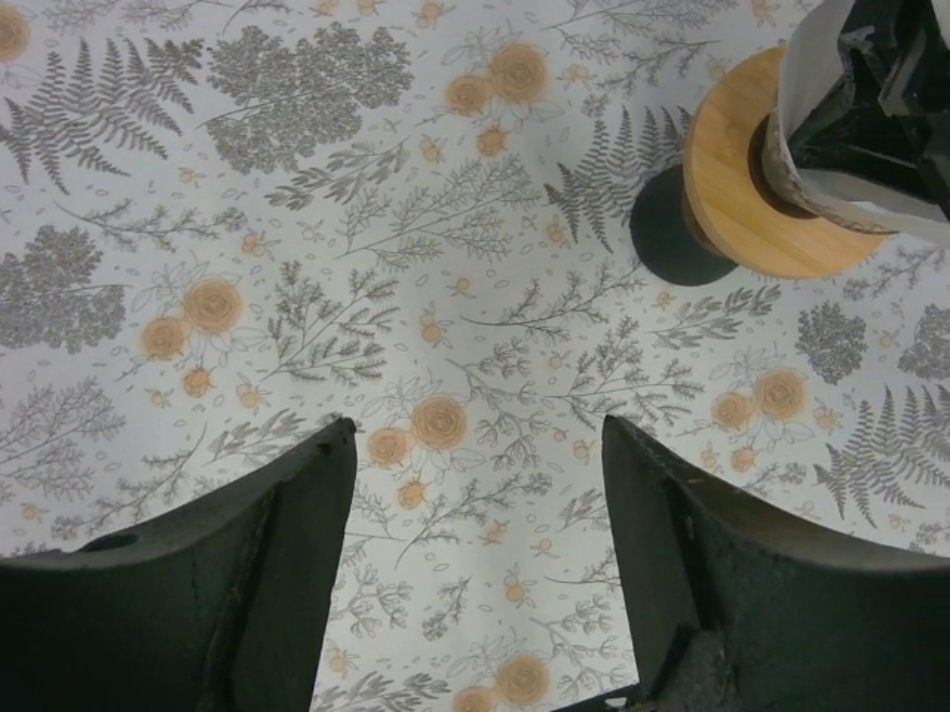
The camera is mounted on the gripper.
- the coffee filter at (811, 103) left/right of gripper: Right.
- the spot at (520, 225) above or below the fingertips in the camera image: Above.
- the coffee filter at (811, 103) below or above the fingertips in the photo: Above.
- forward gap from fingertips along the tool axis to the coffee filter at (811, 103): 168 mm.
